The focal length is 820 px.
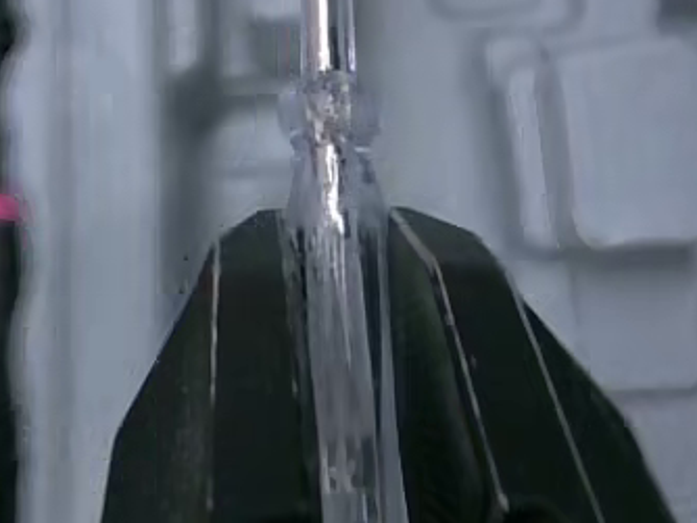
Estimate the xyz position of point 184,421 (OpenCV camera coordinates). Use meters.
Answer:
(-0.013, 0.012, 0.063)

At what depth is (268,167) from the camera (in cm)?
13.4

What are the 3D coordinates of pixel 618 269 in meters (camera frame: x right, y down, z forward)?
(0.043, 0.001, 0.134)

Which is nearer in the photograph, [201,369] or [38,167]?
[201,369]

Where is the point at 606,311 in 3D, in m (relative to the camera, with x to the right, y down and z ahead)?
(0.041, 0.008, 0.134)

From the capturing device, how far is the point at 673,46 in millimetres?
136

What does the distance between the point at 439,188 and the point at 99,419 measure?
65 mm

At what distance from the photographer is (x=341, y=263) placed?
0.093 meters

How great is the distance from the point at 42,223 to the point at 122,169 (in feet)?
0.049

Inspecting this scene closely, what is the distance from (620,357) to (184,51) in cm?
8.5

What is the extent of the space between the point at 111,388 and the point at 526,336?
7.2 cm

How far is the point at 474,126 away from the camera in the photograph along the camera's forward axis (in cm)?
13.9

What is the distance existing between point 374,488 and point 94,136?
0.070 m

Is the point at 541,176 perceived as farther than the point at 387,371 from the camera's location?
Yes

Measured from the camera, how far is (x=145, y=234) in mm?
122

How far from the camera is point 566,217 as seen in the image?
0.446ft

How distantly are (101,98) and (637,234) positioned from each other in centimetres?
8.7

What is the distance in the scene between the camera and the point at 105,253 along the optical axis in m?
0.123

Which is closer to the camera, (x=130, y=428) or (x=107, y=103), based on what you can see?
(x=130, y=428)

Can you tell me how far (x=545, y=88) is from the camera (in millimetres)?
139

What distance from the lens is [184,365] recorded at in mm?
67

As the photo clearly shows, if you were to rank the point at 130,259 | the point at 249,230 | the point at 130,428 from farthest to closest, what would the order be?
1. the point at 130,259
2. the point at 249,230
3. the point at 130,428

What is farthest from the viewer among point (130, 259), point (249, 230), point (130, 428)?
point (130, 259)
